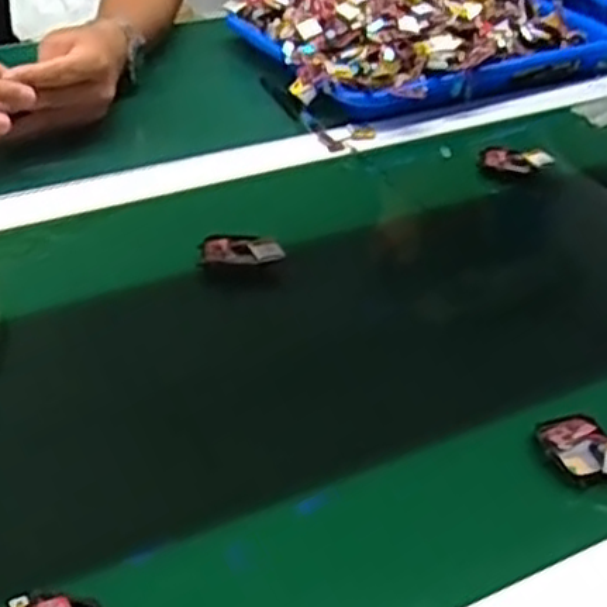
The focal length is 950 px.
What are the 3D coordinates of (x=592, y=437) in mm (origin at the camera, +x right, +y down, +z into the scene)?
(155, 72, 506)

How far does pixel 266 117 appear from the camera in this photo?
33.59 inches

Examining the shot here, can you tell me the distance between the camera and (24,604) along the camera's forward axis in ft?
1.333

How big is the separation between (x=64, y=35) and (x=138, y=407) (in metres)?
0.818

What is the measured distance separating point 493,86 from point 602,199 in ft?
5.201

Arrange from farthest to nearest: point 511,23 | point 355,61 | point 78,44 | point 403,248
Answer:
point 403,248, point 511,23, point 355,61, point 78,44

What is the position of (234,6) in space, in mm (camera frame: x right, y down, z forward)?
(-68, -292, 938)

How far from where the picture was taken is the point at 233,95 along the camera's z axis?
889 mm

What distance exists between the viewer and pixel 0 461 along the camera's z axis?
4.486ft

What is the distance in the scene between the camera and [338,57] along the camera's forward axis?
2.751 ft

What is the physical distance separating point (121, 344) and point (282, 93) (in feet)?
2.225

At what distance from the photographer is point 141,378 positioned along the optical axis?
4.757ft

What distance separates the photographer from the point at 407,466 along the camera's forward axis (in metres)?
0.487

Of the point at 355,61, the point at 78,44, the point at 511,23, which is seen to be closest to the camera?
the point at 78,44

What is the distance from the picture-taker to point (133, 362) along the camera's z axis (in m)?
1.426

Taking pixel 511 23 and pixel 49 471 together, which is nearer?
pixel 511 23

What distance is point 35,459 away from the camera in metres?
1.411

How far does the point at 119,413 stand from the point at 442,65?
844 mm

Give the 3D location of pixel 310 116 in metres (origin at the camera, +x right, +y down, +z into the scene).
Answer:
(0.006, -0.157, 0.797)

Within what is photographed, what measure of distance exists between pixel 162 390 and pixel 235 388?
114 millimetres

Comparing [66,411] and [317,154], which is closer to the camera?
[317,154]

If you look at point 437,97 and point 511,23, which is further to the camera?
point 511,23

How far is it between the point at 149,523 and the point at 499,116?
928 millimetres
